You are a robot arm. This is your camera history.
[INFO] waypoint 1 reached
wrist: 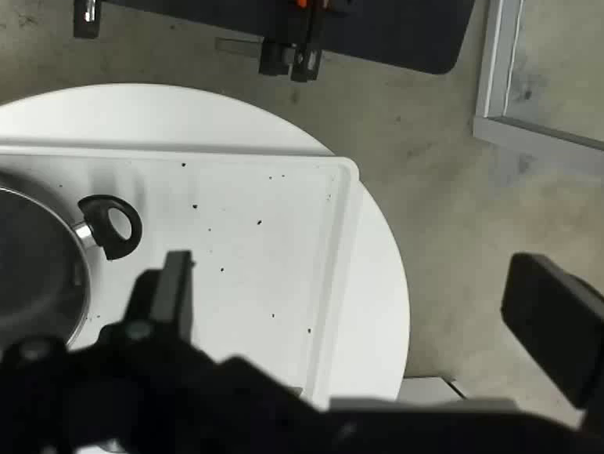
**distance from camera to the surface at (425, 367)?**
By my estimate, the surface at (425, 367) is 2.18m from the camera.

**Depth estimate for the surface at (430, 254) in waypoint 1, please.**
From the lens, the surface at (430, 254) in waypoint 1 is about 2.00m away.

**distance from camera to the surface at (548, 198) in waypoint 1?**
The distance from the camera to the surface at (548, 198) in waypoint 1 is 2.09m.

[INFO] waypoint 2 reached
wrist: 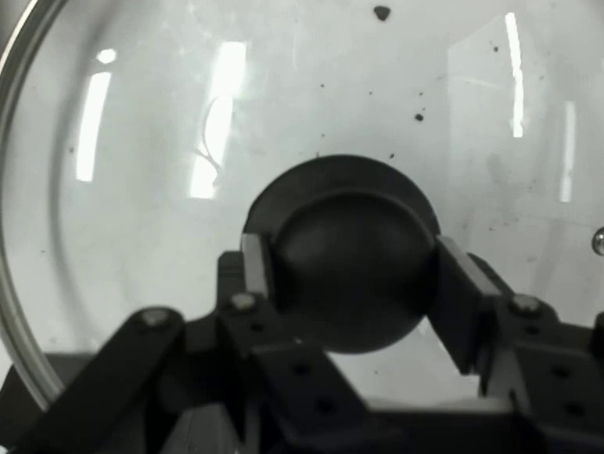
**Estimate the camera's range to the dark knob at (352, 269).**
The range from the camera to the dark knob at (352, 269) is 0.16m.

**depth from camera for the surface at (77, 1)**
In this image, the depth of the surface at (77, 1) is roughly 0.22m.

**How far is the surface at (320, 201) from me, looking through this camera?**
The surface at (320, 201) lies at roughly 0.16m from the camera.

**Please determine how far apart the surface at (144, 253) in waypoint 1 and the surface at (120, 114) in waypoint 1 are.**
The actual distance between the surface at (144, 253) in waypoint 1 and the surface at (120, 114) in waypoint 1 is close to 0.18m.

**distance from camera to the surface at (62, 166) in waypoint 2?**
The surface at (62, 166) in waypoint 2 is at a depth of 0.23m.

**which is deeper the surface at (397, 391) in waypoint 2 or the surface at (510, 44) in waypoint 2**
Out of the surface at (397, 391) in waypoint 2 and the surface at (510, 44) in waypoint 2, the one further from the camera is the surface at (397, 391) in waypoint 2.

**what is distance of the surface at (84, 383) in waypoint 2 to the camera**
The distance between the lens and the surface at (84, 383) in waypoint 2 is 0.10m.

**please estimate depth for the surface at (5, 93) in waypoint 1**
The range from the camera to the surface at (5, 93) in waypoint 1 is 1.35m.

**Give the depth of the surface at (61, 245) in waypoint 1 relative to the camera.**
By my estimate, the surface at (61, 245) in waypoint 1 is 0.63m from the camera.

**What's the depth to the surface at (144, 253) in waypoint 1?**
The estimated depth of the surface at (144, 253) in waypoint 1 from the camera is 0.75m.

